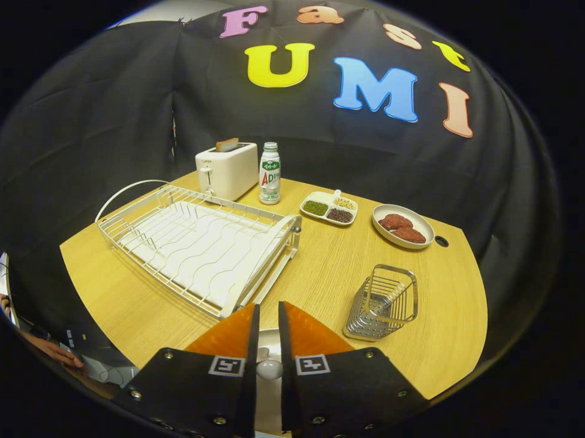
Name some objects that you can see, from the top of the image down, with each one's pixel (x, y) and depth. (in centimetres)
- white bottle: [270, 166]; 50.7 cm
- white toaster: [227, 176]; 51.0 cm
- white divided dish: [328, 199]; 60.5 cm
- brown meat patty: [393, 221]; 49.8 cm
- white divided dish: [420, 224]; 49.6 cm
- brown meat patty: [408, 234]; 45.1 cm
- white dish rack: [220, 255]; 37.5 cm

